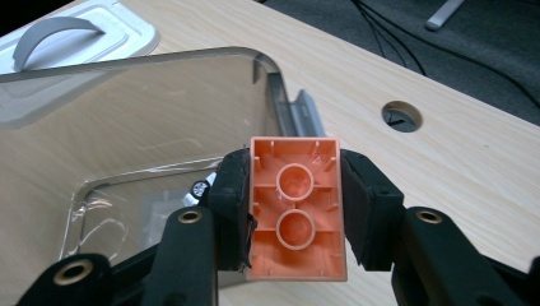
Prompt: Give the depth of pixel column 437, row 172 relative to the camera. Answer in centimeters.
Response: 30.0

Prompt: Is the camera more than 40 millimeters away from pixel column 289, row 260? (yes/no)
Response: Yes.

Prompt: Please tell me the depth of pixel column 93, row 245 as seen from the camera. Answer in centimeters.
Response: 26.0

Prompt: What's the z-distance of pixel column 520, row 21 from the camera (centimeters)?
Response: 146.4

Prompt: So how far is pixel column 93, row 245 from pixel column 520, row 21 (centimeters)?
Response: 207.6

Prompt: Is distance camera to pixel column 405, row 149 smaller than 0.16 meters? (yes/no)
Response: No.

